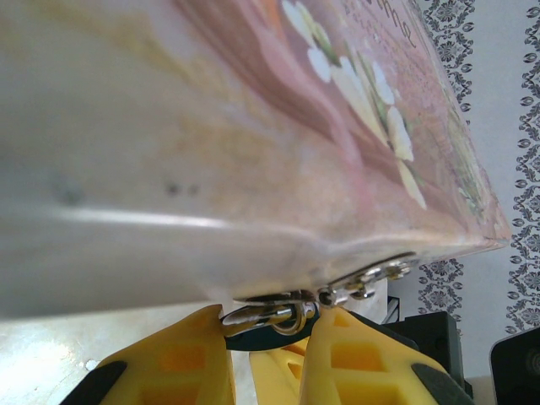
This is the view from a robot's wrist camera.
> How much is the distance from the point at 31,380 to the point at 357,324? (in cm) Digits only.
14.6
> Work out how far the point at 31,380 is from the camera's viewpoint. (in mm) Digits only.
142
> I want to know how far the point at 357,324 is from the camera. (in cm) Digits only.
8.0
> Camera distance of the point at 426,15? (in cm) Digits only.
52.8
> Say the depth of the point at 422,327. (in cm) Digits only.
16.8
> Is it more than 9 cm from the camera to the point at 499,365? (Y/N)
Y
